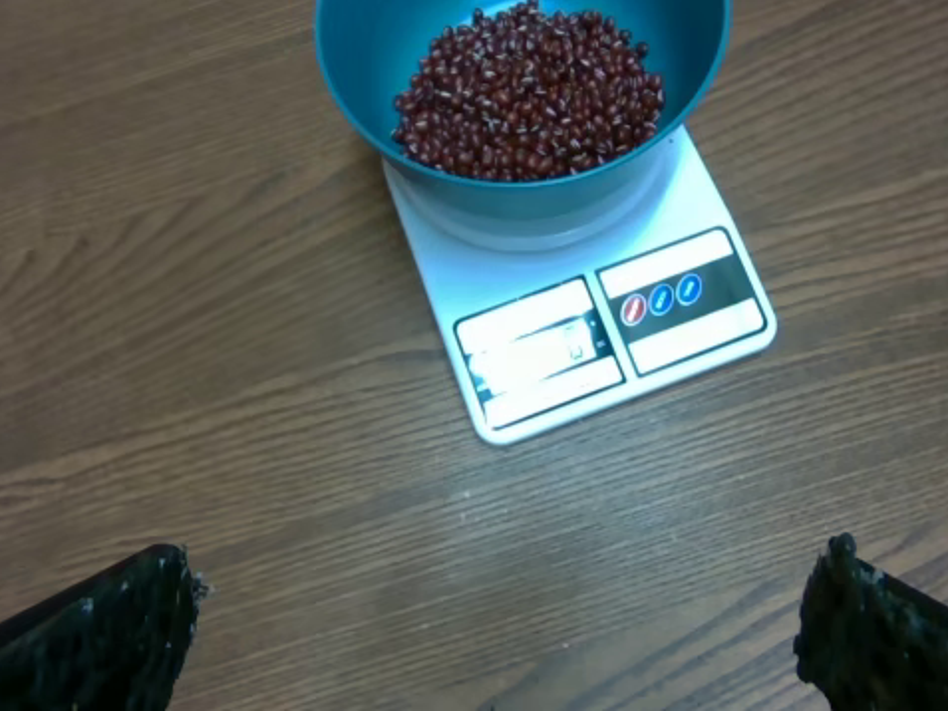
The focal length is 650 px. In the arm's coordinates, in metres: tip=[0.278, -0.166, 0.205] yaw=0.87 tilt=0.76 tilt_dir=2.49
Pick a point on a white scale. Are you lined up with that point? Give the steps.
White scale: pixel (601, 304)
Spot straight below the gripper: (526, 566)
Error right in the picture ~ 0.036 m
Error up in the picture ~ 0.120 m
Picture right, in the arm's axes = (cos(yaw), sin(yaw)) = (cos(0.87), sin(0.87)) = (0.645, 0.764)
Picture up, in the arm's axes = (-sin(yaw), cos(yaw)) = (-0.764, 0.645)
Move = error right * picture right + error up * picture up = 0.036 * (0.645, 0.764) + 0.120 * (-0.764, 0.645) = (-0.068, 0.105) m
Goal = tip + move = (0.278, -0.166) + (-0.068, 0.105) = (0.210, -0.061) m
Distance to move = sqrt((-0.068)**2 + 0.105**2) = 0.125 m
Lined up (within 0.02 m)? 0.125 >= 0.02, so no
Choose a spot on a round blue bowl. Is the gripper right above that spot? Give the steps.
Round blue bowl: pixel (376, 28)
Spot straight below the gripper: (526, 566)
Error right in the picture ~ -0.067 m
Error up in the picture ~ 0.235 m
Picture right, in the arm's axes = (cos(yaw), sin(yaw)) = (cos(0.87), sin(0.87)) = (0.645, 0.764)
Picture up, in the arm's axes = (-sin(yaw), cos(yaw)) = (-0.764, 0.645)
Move = error right * picture right + error up * picture up = -0.067 * (0.645, 0.764) + 0.235 * (-0.764, 0.645) = (-0.223, 0.100) m
Goal = tip + move = (0.278, -0.166) + (-0.223, 0.100) = (0.055, -0.066) m
Distance to move = sqrt((-0.223)**2 + 0.100**2) = 0.244 m
Lined up (within 0.02 m)? 0.244 >= 0.02, so no
